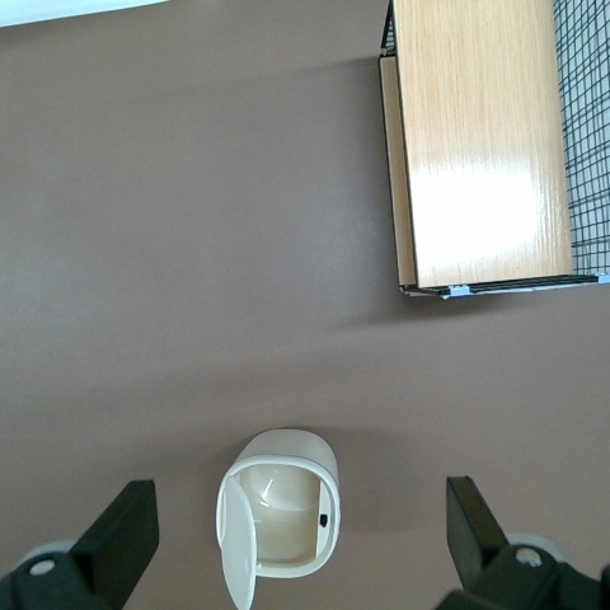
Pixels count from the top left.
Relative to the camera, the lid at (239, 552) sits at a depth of 52.0cm.
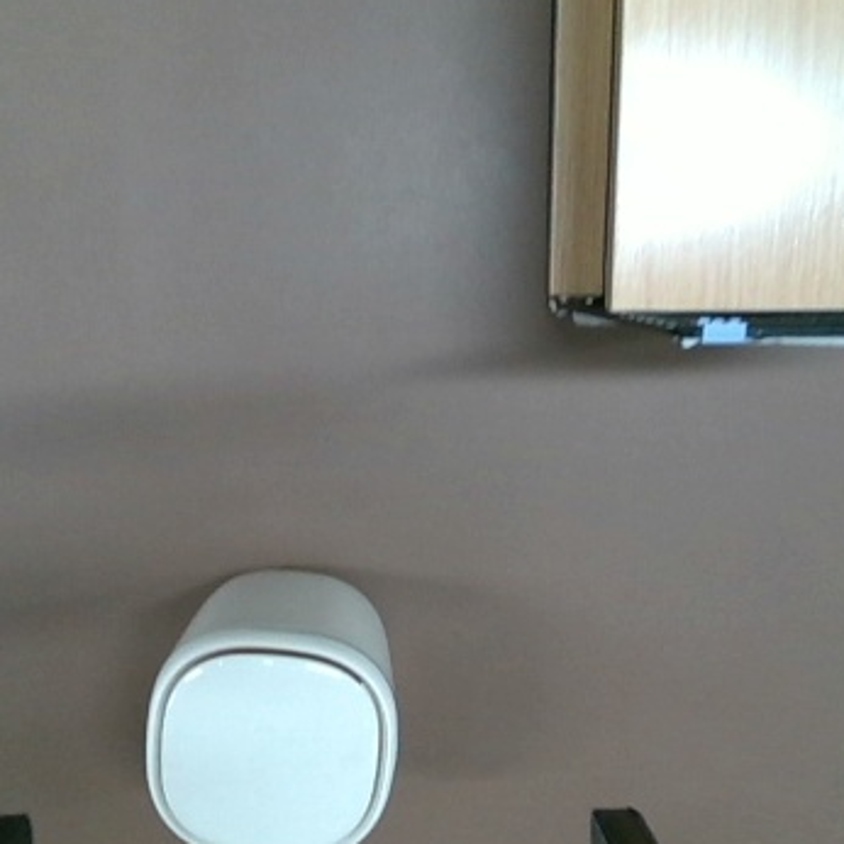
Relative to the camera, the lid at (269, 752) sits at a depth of 49.8cm.
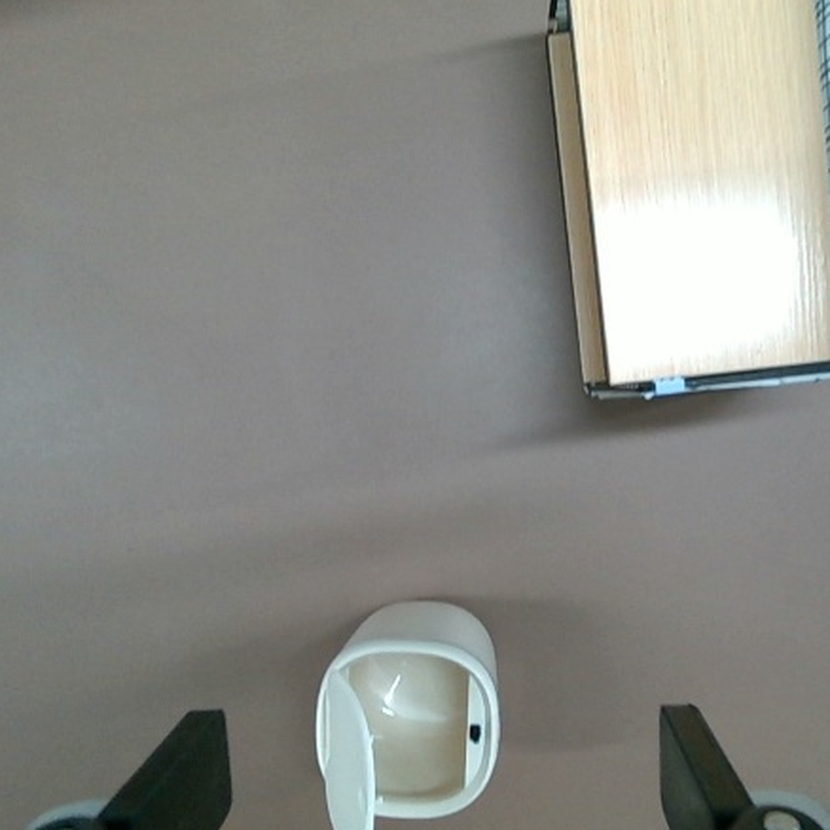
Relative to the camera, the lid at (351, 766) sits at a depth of 52.6cm.
